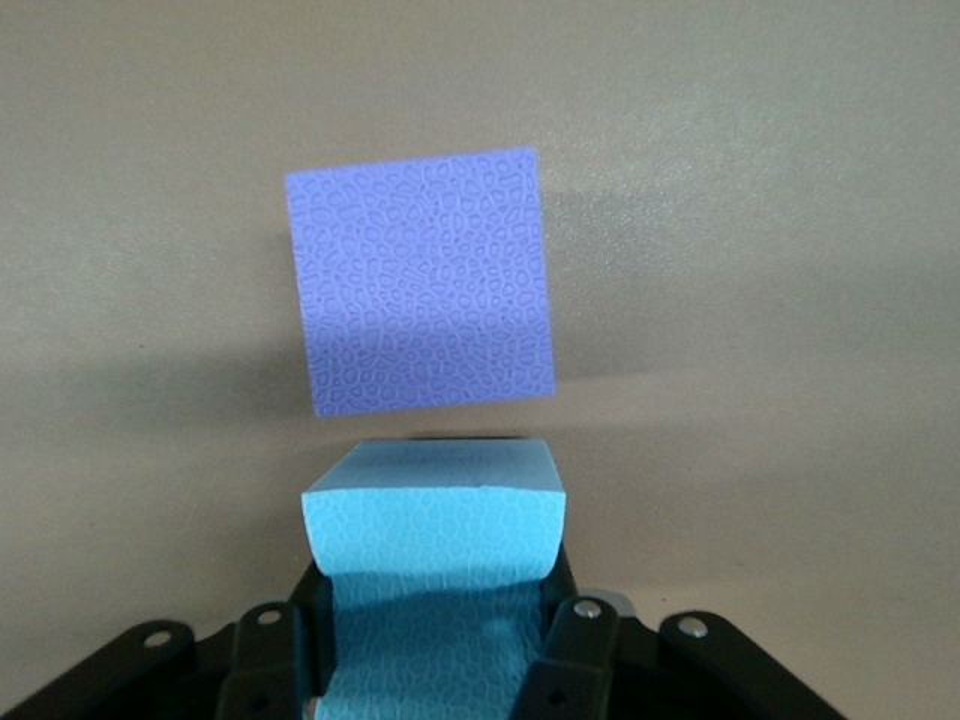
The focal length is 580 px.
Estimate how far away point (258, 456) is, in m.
0.198
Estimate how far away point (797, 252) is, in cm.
19.0
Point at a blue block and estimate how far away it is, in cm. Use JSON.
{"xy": [437, 525], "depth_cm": 13.4}
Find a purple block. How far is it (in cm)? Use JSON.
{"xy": [423, 284], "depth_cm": 13.0}
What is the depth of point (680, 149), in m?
0.187
